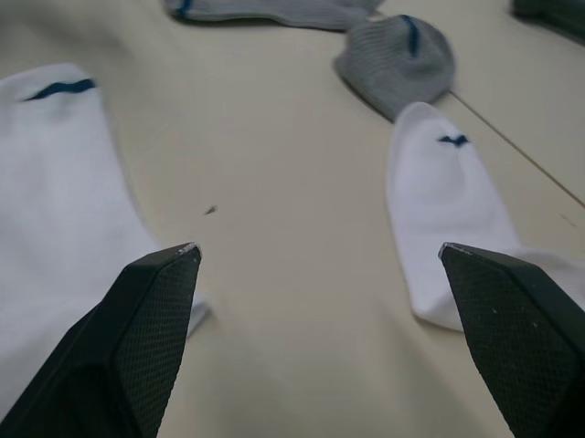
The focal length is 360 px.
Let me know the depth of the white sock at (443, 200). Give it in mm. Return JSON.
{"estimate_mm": 211}
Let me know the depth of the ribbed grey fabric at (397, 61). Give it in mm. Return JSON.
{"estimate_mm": 272}
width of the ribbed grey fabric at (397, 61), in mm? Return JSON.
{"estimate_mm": 82}
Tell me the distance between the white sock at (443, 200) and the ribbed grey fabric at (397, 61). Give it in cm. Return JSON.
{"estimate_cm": 12.6}
